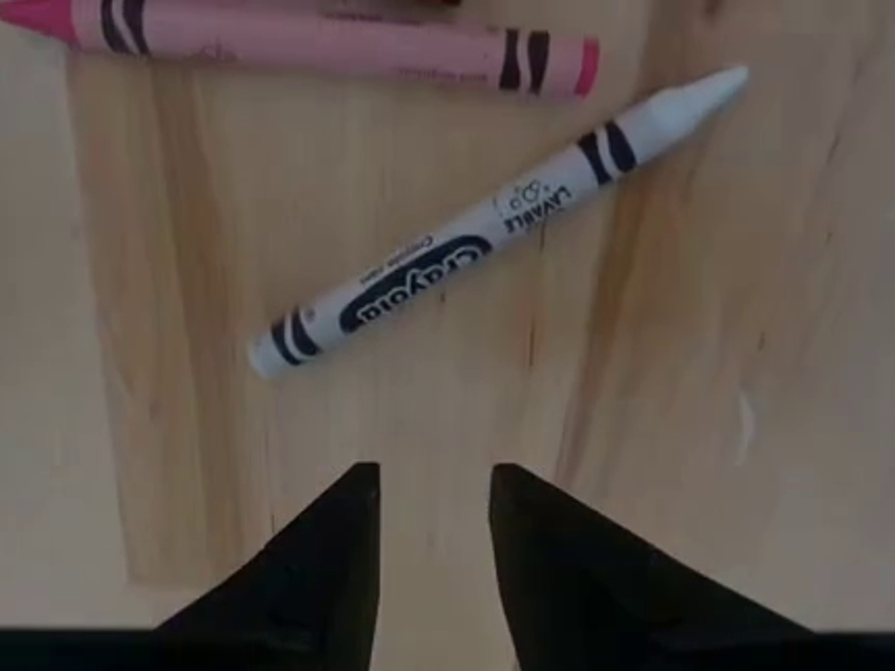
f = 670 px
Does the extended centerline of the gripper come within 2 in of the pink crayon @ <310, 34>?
No

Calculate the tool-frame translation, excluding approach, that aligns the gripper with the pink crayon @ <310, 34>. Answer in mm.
22 mm to the left, 70 mm up

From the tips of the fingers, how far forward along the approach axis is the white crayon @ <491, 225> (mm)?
17 mm

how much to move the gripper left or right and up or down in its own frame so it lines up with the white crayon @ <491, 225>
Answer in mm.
7 mm to the right, 41 mm up

